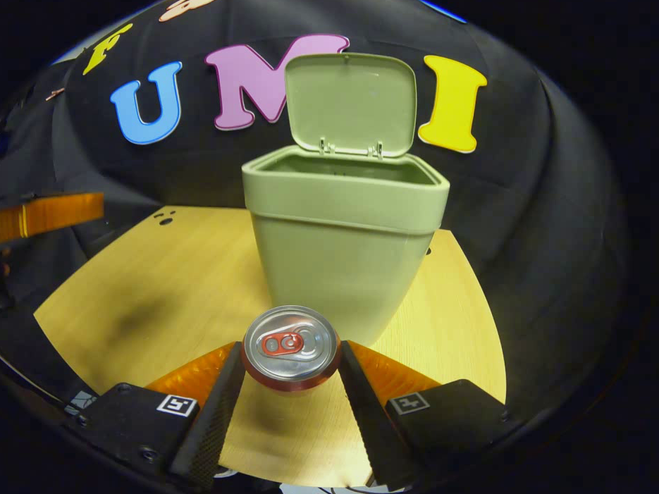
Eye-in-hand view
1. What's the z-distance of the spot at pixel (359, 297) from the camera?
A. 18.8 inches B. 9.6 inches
B
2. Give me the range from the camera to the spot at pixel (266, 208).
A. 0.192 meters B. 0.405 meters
A
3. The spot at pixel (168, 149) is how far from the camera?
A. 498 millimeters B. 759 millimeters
A
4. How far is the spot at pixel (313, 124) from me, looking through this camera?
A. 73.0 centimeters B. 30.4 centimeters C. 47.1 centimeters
B
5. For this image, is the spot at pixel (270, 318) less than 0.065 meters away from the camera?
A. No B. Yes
A
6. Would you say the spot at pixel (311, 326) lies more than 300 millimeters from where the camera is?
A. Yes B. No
B
